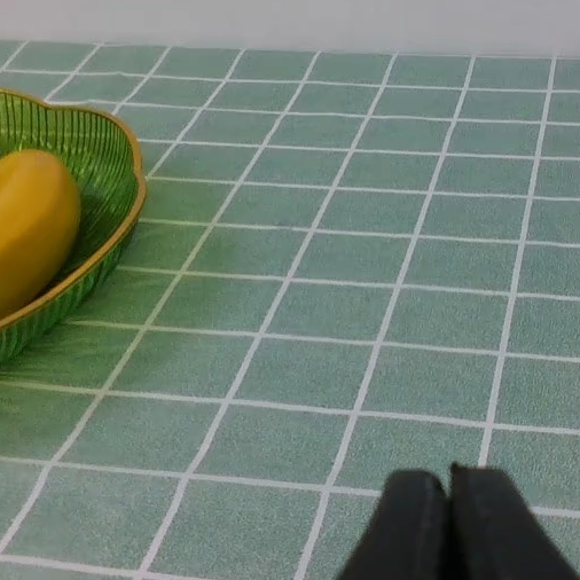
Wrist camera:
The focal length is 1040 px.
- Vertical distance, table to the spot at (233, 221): 0 millimetres
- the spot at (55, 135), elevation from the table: 26 millimetres
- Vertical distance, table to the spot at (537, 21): 21 millimetres
